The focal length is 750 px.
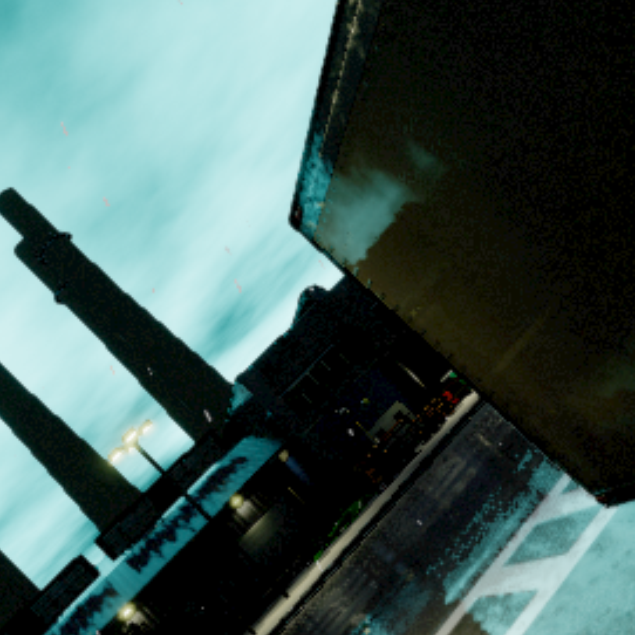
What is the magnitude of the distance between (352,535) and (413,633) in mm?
18970

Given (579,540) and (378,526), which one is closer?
(579,540)

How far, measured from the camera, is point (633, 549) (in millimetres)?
7224

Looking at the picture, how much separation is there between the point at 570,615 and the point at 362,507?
1244 inches

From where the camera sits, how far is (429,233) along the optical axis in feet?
13.9

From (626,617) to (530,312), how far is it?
11.9ft

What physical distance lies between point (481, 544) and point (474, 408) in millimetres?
19272

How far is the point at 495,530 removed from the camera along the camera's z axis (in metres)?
12.3

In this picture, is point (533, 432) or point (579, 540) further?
point (579, 540)

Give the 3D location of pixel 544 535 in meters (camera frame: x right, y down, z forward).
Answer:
(3.01, 2.94, 9.90)

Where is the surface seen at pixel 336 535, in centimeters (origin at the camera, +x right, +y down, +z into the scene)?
(93, 1123, 3729)

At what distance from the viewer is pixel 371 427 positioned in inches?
1706

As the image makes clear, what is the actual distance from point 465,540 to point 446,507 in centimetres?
470

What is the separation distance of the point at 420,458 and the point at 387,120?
29.6m

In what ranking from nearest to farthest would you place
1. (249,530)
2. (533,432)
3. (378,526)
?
(533,432)
(378,526)
(249,530)

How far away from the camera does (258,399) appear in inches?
1676

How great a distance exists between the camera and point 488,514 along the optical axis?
13.7 meters

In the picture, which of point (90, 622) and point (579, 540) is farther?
point (90, 622)

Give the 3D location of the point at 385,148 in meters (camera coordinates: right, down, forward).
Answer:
(0.35, -0.85, 4.02)

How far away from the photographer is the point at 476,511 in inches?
581

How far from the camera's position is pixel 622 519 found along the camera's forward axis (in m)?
8.12

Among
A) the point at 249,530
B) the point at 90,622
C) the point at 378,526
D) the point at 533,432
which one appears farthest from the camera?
the point at 249,530

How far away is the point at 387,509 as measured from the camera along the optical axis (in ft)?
93.9
